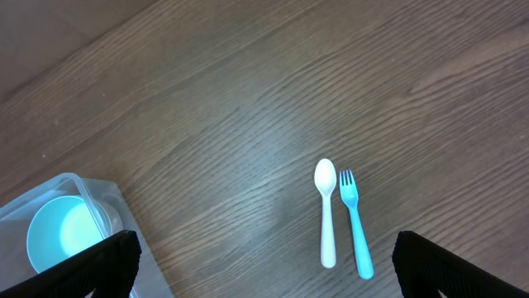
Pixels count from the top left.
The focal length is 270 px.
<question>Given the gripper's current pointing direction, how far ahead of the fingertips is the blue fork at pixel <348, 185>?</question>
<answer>~272 mm</answer>
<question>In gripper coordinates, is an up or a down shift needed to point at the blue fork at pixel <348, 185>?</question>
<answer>down</answer>
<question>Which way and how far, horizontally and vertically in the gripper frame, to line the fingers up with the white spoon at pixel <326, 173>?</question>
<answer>right 94 mm and down 132 mm</answer>
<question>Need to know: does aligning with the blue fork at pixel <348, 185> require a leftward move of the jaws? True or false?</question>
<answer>false</answer>
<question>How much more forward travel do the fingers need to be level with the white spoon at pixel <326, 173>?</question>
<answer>~281 mm</answer>
